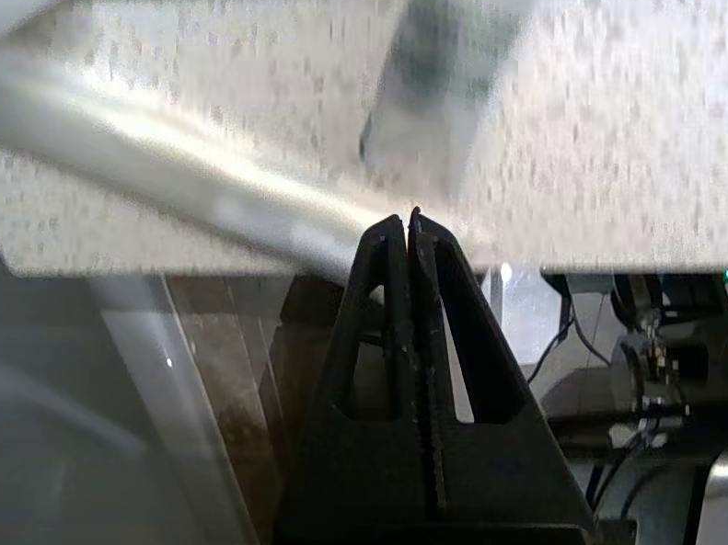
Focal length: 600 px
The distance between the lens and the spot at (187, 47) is 18.3 cm.
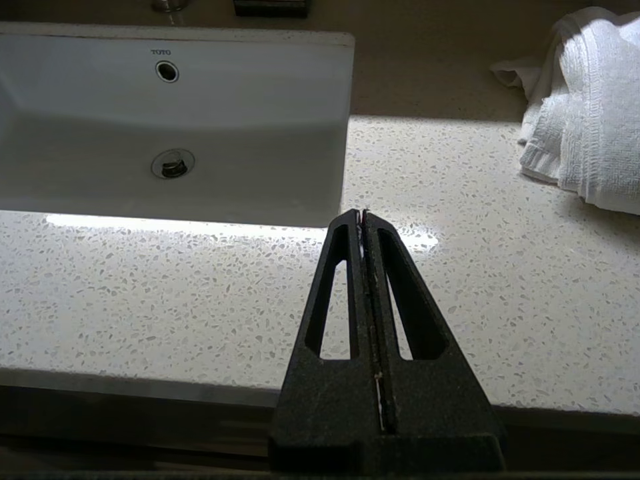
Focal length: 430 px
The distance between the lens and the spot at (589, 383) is 22.2 cm.
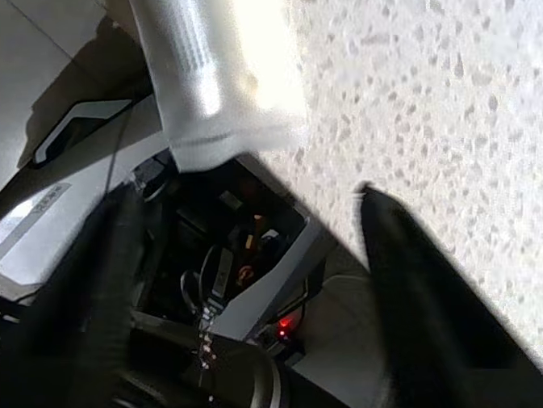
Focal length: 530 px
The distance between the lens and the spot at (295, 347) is 145.1 cm.
